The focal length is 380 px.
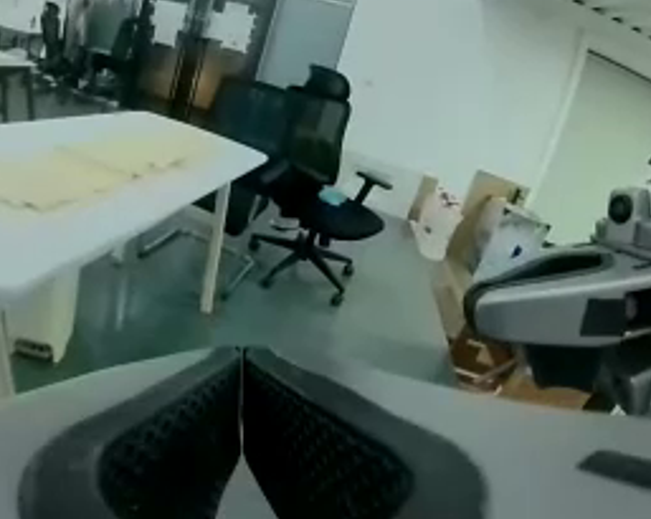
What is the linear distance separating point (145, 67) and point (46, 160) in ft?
14.010

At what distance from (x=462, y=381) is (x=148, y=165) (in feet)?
5.858

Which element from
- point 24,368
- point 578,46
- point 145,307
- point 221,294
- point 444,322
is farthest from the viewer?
point 578,46

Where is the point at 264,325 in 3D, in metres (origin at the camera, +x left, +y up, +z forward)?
(0.269, -0.305, 1.779)

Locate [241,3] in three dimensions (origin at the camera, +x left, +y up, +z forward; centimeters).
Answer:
(86.5, 289.2, 365.0)

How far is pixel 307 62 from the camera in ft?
12.834

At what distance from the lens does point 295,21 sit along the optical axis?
12.276 feet

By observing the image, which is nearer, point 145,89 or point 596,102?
point 596,102

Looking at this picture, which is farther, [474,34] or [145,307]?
[474,34]

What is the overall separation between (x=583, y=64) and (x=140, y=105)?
16.943ft

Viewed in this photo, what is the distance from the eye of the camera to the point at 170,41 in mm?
3860

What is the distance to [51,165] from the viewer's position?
671 millimetres

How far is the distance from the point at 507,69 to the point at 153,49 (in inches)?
161.00

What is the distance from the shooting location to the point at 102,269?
1.578m

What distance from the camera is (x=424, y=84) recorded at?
361.9 centimetres

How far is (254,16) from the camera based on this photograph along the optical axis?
3.707 meters

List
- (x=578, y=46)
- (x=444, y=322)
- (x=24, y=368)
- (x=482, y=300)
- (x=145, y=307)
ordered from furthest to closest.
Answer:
(x=578, y=46), (x=444, y=322), (x=145, y=307), (x=24, y=368), (x=482, y=300)

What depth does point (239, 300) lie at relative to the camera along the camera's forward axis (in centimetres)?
185.7

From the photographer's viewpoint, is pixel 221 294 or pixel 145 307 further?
pixel 221 294

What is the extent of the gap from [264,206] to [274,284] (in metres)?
0.487

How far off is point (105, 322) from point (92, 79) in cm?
421.3

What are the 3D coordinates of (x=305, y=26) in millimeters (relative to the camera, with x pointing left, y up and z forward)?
(140, 2560, 3757)

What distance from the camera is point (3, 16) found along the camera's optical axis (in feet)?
10.797
